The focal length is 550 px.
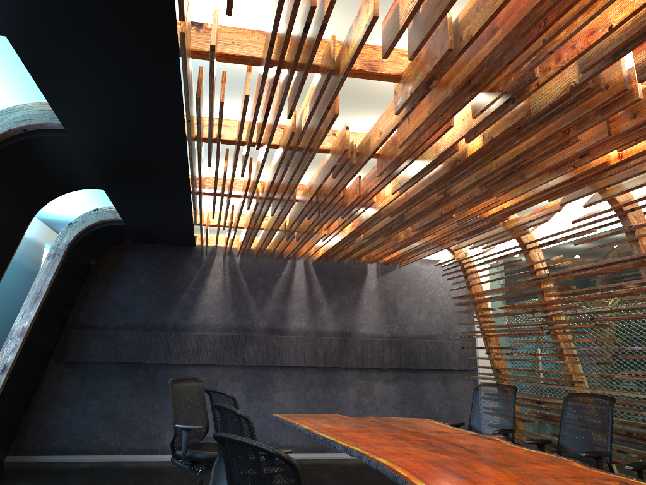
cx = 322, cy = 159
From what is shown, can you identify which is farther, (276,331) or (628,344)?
(276,331)

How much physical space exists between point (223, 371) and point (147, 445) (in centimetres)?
140

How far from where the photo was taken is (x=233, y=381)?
8385 mm

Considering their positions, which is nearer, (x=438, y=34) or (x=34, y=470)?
(x=438, y=34)

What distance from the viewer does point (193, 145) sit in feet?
13.8

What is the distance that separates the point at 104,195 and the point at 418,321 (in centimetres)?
538

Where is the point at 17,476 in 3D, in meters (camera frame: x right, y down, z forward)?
(-3.71, 3.85, 6.72)

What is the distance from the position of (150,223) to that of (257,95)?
4.48m

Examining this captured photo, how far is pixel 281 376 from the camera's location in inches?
336

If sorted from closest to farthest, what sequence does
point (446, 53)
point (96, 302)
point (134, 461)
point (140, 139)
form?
point (446, 53) → point (140, 139) → point (134, 461) → point (96, 302)

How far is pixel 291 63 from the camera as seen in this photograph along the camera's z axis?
2878 millimetres

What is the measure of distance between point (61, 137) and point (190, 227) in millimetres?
3279

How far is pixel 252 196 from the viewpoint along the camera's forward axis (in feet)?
17.2

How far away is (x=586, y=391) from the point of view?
6.02m

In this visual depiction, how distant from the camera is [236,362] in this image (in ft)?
27.7

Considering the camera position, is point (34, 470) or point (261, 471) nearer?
point (261, 471)

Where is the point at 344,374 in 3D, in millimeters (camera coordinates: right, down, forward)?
(334, 3390, 8743)

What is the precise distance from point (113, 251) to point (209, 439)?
3.14 m

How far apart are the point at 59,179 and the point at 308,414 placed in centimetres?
389

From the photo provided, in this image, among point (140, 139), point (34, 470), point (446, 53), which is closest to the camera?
point (446, 53)

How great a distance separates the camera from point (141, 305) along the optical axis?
8.46m

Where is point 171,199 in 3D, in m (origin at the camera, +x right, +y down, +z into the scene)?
(-1.63, 0.44, 5.97)

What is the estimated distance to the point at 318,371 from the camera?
8.68m
